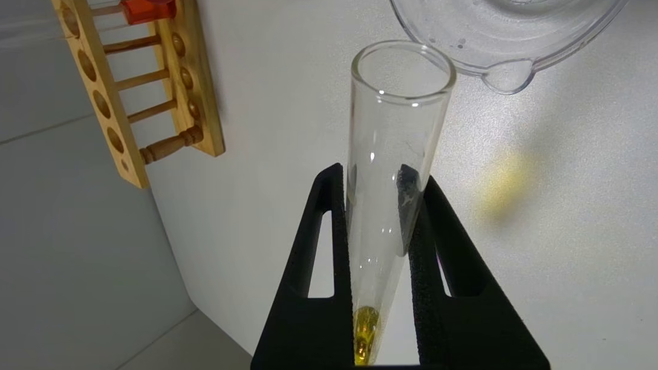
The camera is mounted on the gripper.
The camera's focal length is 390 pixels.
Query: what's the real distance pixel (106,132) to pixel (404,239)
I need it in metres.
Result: Around 0.292 metres, point to point.
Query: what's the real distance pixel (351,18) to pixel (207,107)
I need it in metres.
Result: Around 0.177 metres, point to point.
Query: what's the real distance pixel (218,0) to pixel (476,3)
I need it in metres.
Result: Around 0.197 metres, point to point.
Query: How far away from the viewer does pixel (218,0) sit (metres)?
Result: Its depth is about 0.290 metres.
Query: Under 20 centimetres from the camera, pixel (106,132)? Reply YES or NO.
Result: NO
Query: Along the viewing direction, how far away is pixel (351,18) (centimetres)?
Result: Roughly 22.0 centimetres from the viewpoint.
